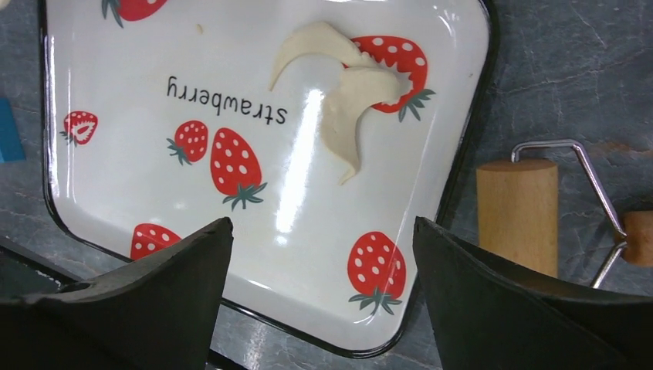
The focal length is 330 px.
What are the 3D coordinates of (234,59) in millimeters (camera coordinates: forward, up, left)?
(245, 92, 68)

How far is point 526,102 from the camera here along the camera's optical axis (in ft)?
0.646

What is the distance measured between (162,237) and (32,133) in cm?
18.2

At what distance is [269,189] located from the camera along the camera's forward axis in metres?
0.258

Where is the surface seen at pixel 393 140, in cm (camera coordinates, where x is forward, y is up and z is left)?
(22.1, 3.0, -4.4)

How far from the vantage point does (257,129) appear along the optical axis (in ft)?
0.824

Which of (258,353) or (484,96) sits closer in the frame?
(484,96)

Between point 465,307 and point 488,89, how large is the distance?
0.154 metres

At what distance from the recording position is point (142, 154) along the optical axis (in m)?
0.291

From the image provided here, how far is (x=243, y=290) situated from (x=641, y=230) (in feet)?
0.885

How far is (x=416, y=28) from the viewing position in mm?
203

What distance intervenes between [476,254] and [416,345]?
0.185 meters

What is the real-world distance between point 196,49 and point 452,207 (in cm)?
22.1

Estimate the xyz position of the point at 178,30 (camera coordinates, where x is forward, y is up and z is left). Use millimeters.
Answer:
(254, 119, 114)

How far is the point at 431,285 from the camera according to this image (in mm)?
123

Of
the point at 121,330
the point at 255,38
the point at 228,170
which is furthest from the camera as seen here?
the point at 228,170

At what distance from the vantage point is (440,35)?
0.652 ft

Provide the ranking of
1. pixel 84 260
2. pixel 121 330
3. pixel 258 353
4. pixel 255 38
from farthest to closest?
pixel 84 260, pixel 258 353, pixel 255 38, pixel 121 330

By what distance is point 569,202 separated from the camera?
0.201 meters

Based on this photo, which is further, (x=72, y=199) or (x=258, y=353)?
(x=72, y=199)

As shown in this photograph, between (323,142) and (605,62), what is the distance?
165mm

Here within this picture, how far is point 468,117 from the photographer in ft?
0.631

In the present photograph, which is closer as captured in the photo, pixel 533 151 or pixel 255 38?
pixel 533 151
